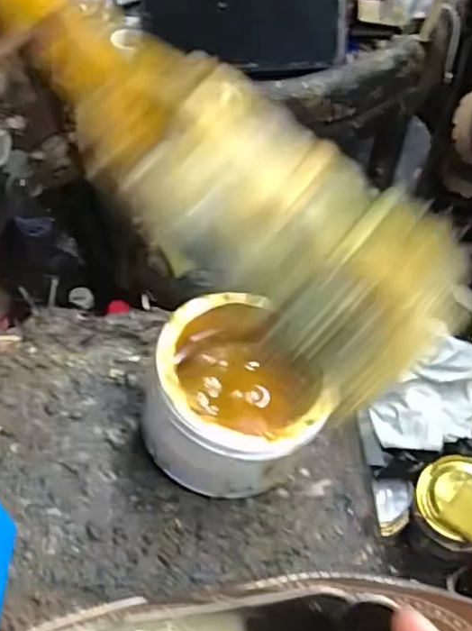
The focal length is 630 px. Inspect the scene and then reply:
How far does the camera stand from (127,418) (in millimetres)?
414

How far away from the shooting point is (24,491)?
1.211ft

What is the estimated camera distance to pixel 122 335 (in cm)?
44.5

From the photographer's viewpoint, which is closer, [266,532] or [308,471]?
[266,532]

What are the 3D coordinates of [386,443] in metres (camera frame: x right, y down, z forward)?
(0.188, 0.160, 0.773)

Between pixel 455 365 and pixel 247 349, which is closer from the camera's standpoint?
pixel 247 349

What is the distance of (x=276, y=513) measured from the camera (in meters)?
0.389

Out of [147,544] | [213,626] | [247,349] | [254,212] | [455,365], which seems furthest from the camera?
[455,365]

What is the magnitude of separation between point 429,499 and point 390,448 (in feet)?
0.251

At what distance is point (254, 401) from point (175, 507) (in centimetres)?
8.4

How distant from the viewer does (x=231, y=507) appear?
38.8 centimetres

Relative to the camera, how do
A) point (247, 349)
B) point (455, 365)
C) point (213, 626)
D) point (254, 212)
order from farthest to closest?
point (455, 365)
point (247, 349)
point (213, 626)
point (254, 212)

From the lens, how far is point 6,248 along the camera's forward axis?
1040 mm

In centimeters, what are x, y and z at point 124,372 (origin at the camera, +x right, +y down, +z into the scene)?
(-7.7, 4.0, 43.2)

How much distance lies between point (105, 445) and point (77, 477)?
0.028 m

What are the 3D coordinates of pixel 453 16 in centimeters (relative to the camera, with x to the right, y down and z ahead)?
(17.2, -23.3, 53.5)

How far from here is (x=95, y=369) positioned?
427mm

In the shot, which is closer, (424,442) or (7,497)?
(7,497)

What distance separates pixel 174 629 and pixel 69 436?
146 mm

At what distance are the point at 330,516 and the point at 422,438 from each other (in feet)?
1.270

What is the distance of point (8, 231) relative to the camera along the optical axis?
104.9cm

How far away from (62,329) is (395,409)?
1.582 ft

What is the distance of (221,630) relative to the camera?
1.001ft
